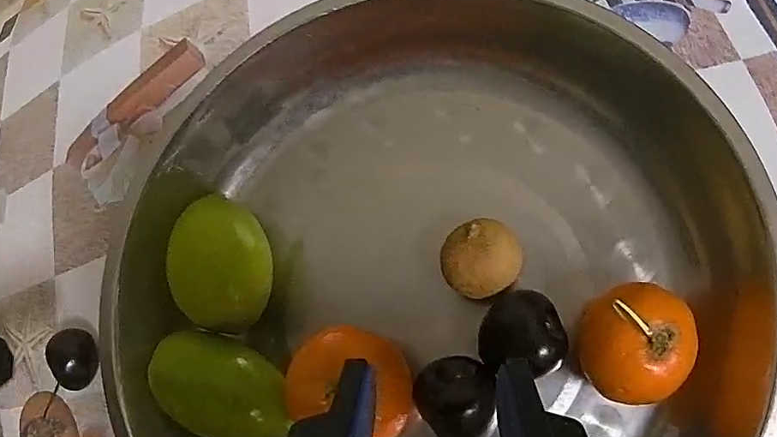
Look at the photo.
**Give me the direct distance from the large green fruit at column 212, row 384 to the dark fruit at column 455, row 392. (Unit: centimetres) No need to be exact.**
8

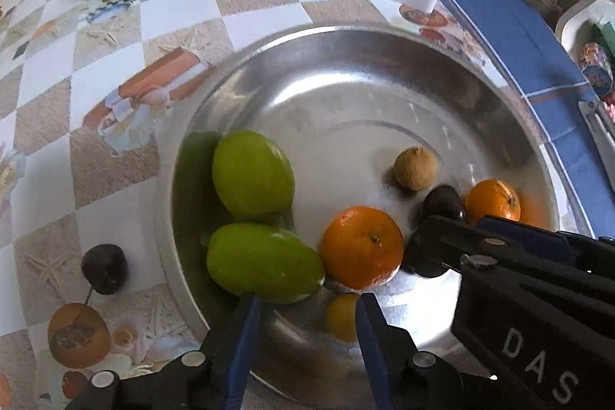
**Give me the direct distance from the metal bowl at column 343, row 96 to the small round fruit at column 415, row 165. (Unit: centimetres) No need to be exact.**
7

